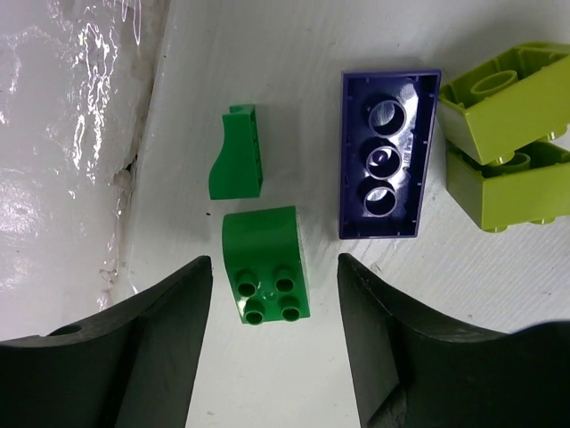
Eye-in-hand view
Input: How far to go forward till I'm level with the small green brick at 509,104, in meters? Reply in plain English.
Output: The forward distance from the fingertips along the gripper's axis to the small green brick at 509,104 is 0.006 m.
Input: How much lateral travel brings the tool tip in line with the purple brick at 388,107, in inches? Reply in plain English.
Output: The side-to-side move that centers the gripper on the purple brick at 388,107 is 1.6 in right.
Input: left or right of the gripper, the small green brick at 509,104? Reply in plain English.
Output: In this image, the small green brick at 509,104 sits on the gripper's right.
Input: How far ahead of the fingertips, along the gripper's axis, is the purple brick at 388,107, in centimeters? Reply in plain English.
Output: In the pointing direction, the distance still to close between the jaws and the purple brick at 388,107 is 2.6 cm.
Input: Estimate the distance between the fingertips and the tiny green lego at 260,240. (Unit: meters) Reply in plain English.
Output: Measured from the fingertips, the tiny green lego at 260,240 is 0.012 m away.
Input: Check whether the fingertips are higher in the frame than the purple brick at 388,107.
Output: No.
